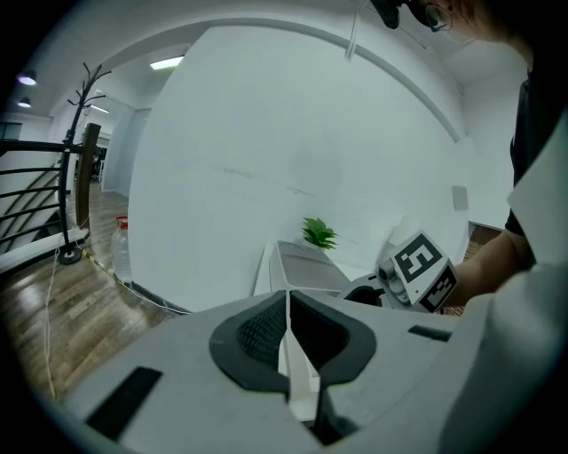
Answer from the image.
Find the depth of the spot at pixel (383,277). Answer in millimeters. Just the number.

169

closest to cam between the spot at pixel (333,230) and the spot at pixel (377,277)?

spot at pixel (377,277)

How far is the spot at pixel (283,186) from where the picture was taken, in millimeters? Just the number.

615

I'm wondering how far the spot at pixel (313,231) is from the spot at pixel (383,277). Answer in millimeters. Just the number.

385

